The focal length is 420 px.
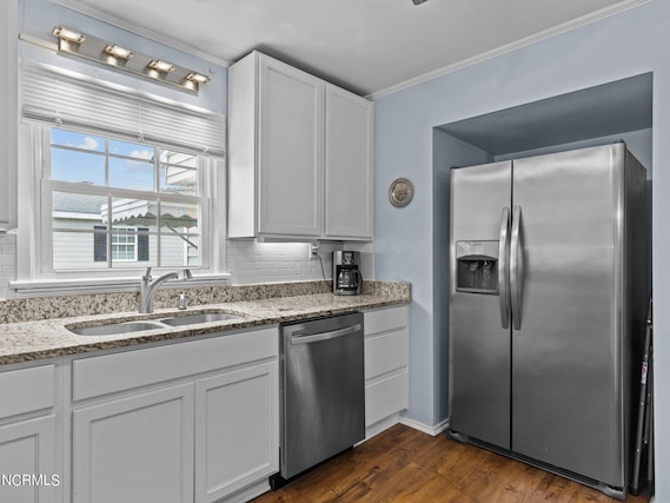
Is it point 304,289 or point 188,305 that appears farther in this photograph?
point 304,289

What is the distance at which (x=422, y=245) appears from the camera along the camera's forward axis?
3.01 m

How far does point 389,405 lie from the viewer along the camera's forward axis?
2.90 metres

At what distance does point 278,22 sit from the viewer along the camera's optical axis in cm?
232

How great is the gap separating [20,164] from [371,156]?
7.43 feet

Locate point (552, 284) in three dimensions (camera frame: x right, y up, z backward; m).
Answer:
(1.21, -0.18, -2.33)

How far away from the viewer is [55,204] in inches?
85.1

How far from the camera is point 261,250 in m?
2.99

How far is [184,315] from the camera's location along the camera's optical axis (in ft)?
7.71

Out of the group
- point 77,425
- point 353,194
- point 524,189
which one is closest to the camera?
point 77,425

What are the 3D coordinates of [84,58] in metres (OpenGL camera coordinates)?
(-1.30, 1.00, -2.14)

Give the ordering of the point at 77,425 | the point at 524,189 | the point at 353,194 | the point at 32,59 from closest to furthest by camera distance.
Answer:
the point at 77,425 < the point at 32,59 < the point at 524,189 < the point at 353,194

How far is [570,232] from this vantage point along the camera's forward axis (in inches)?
89.2

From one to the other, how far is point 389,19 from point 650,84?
4.70ft

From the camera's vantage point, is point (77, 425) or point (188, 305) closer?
point (77, 425)

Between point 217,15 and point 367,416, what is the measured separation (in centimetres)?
255

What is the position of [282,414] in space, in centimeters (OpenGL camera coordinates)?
(-28, -86, -218)

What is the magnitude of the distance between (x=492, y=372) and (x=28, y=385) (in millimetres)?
2346

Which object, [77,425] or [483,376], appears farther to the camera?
[483,376]

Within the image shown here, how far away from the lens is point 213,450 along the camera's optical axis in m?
1.90

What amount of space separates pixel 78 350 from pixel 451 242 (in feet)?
7.03

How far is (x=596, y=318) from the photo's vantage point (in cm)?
219

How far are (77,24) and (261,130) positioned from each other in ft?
3.53
